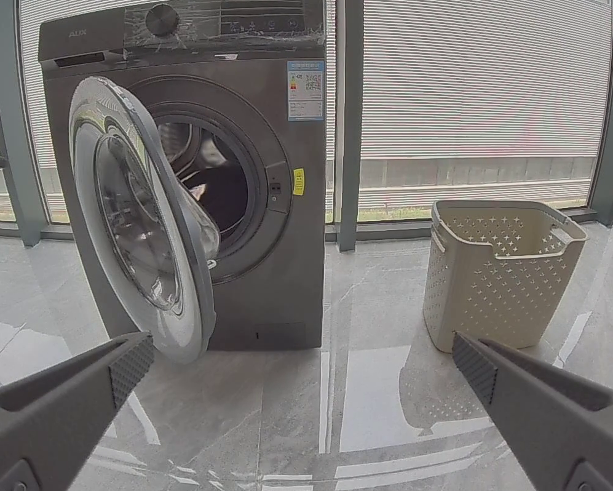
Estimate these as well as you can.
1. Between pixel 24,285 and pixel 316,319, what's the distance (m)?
about 1.122 metres
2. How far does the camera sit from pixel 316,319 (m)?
about 0.796 metres
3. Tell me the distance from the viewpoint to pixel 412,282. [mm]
about 1112 millimetres
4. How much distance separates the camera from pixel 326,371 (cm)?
about 80.6 centimetres
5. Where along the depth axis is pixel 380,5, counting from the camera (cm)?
about 93.0 centimetres
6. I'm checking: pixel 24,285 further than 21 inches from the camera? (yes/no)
yes
